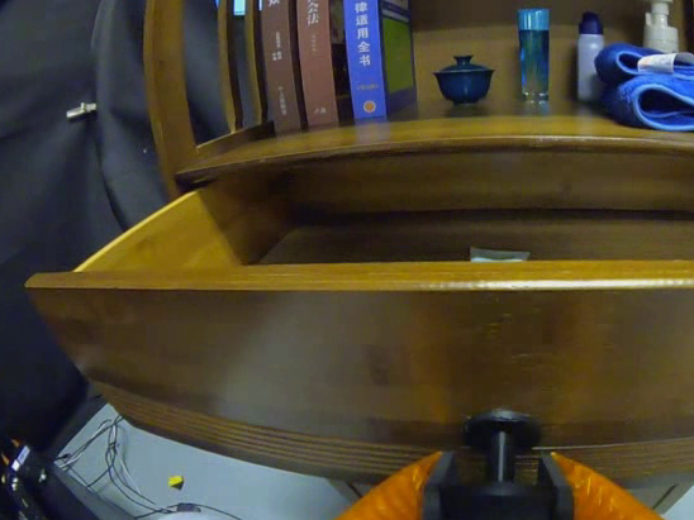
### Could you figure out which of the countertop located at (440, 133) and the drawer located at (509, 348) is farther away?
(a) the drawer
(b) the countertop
b

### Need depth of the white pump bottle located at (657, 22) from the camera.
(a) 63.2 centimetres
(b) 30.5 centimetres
b

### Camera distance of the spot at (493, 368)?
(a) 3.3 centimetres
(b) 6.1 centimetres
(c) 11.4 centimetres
c

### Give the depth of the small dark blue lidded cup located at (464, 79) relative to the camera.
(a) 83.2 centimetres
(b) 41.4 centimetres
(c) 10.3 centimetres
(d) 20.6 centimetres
b

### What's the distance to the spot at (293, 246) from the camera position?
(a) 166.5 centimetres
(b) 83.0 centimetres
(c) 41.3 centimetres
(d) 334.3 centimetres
c

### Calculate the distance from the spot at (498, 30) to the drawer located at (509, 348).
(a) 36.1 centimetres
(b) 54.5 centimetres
b

